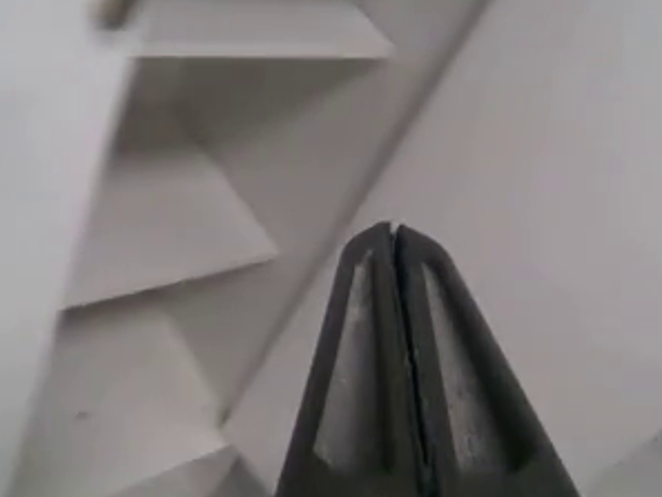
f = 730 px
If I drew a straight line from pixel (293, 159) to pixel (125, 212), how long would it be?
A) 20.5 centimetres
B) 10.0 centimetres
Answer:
B)
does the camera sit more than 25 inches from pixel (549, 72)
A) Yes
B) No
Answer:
B)
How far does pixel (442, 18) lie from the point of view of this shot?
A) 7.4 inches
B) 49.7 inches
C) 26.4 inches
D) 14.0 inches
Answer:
D)
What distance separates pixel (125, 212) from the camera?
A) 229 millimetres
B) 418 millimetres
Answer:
B)
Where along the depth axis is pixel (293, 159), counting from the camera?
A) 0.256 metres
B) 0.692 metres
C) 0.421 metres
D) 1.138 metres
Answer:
C)
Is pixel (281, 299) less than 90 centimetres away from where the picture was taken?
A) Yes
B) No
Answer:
A)
